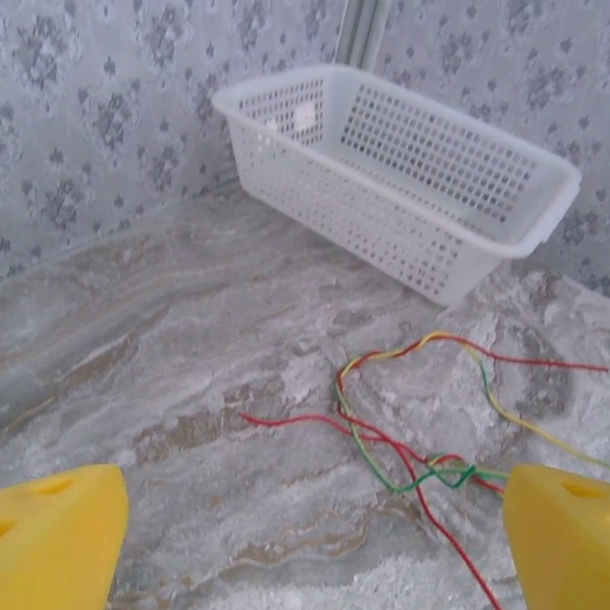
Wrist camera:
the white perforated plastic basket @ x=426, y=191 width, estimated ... 33 cm.
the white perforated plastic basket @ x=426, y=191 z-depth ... 65 cm.
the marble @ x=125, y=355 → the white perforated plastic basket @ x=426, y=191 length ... 44 cm.
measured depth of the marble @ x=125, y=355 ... 38 cm.
